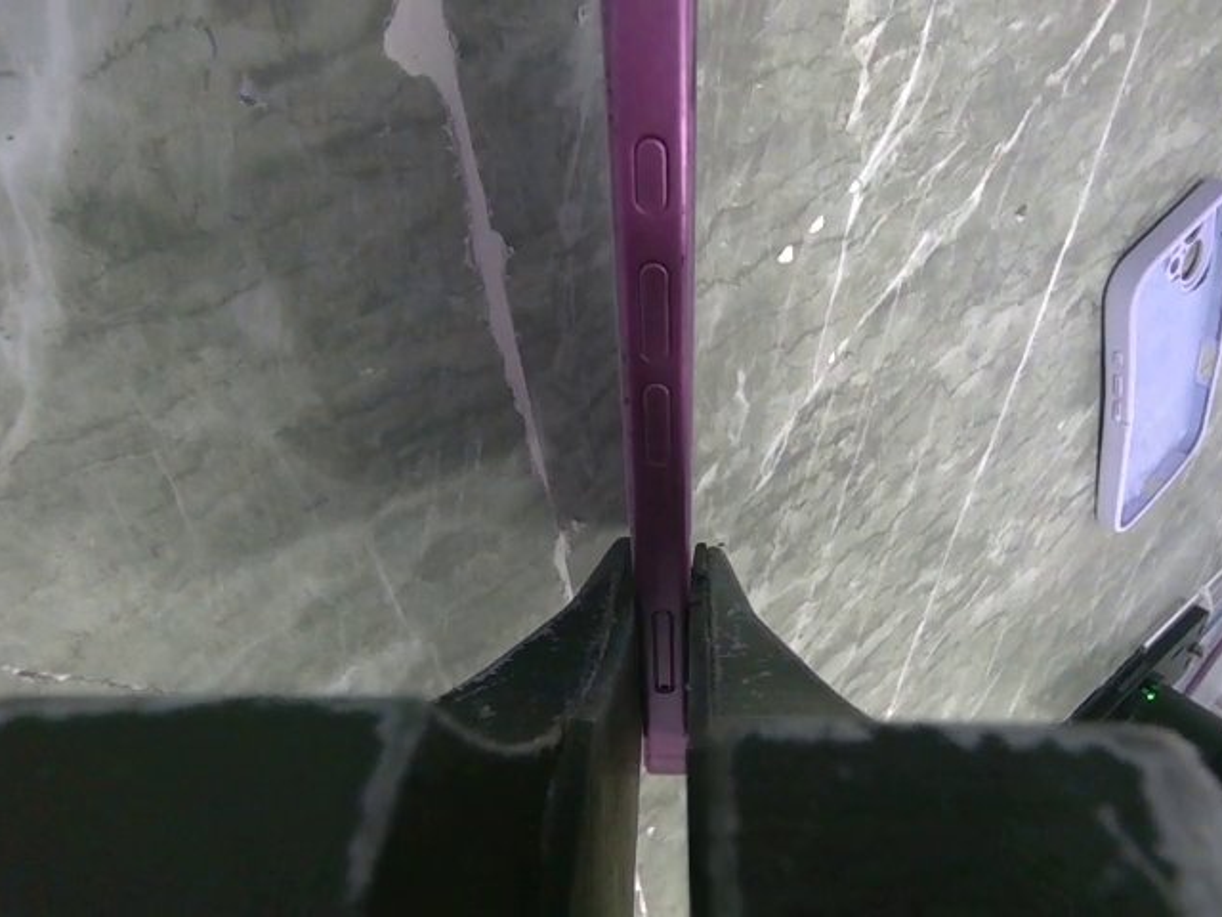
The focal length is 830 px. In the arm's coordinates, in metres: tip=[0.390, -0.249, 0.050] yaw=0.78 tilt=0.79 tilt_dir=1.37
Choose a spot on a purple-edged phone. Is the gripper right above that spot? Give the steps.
Purple-edged phone: pixel (669, 119)
Spot straight below the gripper: (568, 482)
Offset right in the image ≈ -0.017 m, after correcting for the viewing angle (in raw pixels, the point is right of the landing spot)
Offset up in the image ≈ 0.076 m
Image right, in the arm's axes = (cos(yaw), sin(yaw)) = (cos(0.78), sin(0.78)) = (0.711, 0.703)
Image up, in the arm's axes = (-sin(yaw), cos(yaw)) = (-0.703, 0.711)
Move = offset right × image right + offset up × image up = -0.017 × (0.711, 0.703) + 0.076 × (-0.703, 0.711) = (-0.066, 0.042) m
Target = tip + move = (0.390, -0.249) + (-0.066, 0.042) = (0.324, -0.207) m
Distance to move = √((-0.066)² + 0.042²) = 0.078 m
Lined up (within 0.02 m)? 0.078 ≥ 0.02, so no
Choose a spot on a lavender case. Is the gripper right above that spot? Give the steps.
Lavender case: pixel (1169, 287)
Spot straight below the gripper: (568, 482)
Offset right in the image ≈ 0.262 m
Offset up in the image ≈ 0.000 m
Image right, in the arm's axes = (cos(yaw), sin(yaw)) = (cos(0.78), sin(0.78)) = (0.711, 0.703)
Image up, in the arm's axes = (-sin(yaw), cos(yaw)) = (-0.703, 0.711)
Move = offset right × image right + offset up × image up = 0.262 × (0.711, 0.703) + 0.000 × (-0.703, 0.711) = (0.186, 0.184) m
Target = tip + move = (0.390, -0.249) + (0.186, 0.184) = (0.576, -0.065) m
Distance to move = √(0.186² + 0.184²) = 0.262 m
Lined up (within 0.02 m)? 0.262 ≥ 0.02, so no
